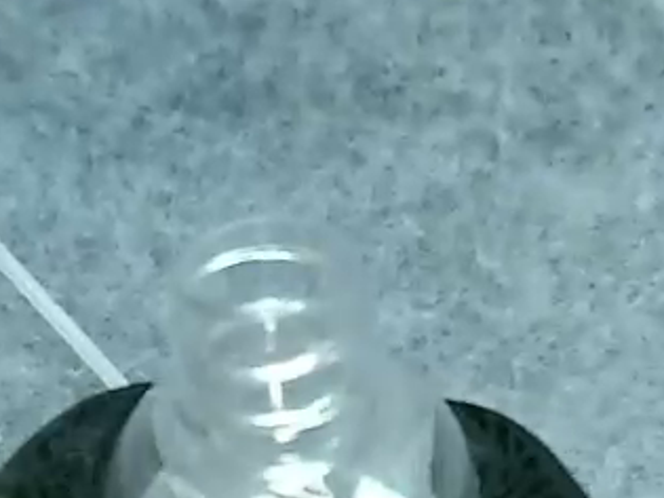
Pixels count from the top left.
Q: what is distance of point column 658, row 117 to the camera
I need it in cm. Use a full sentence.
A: Point column 658, row 117 appears at a camera distance of 17.1 centimeters.
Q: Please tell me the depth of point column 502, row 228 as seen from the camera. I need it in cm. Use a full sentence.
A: The distance from the camera to point column 502, row 228 comes out to 17.3 centimeters.
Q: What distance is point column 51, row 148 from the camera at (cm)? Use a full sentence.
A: The distance from the camera to point column 51, row 148 comes out to 16.2 centimeters.
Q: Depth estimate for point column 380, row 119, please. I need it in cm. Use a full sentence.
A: The distance from the camera to point column 380, row 119 comes out to 16.6 centimeters.
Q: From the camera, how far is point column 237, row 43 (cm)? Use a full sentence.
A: Relative to the camera, point column 237, row 43 sits at a depth of 16.0 centimeters.
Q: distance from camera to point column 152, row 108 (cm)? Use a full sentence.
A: The scene depth at point column 152, row 108 is 16.2 centimeters.
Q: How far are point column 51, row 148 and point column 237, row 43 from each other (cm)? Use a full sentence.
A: The vector from point column 51, row 148 to point column 237, row 43 has a length of 3.6 centimeters.
